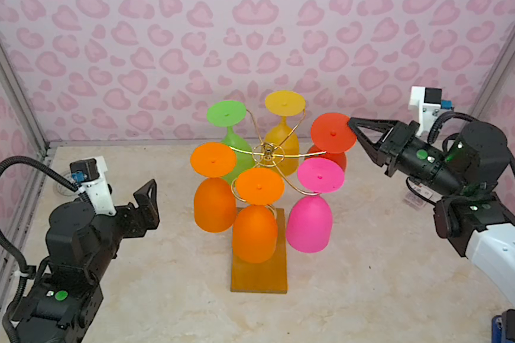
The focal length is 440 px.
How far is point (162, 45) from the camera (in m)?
1.039
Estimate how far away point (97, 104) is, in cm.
116.6
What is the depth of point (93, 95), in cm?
114.4
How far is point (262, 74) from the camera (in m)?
1.106
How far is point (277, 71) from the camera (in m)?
1.096
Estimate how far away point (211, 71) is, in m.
1.094
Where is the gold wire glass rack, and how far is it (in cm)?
(246, 277), 94.7 cm
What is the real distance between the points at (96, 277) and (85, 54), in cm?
64.2
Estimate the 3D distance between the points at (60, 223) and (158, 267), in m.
0.459
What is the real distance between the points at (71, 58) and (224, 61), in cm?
36.6
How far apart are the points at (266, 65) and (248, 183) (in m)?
0.481
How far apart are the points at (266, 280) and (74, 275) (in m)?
0.475
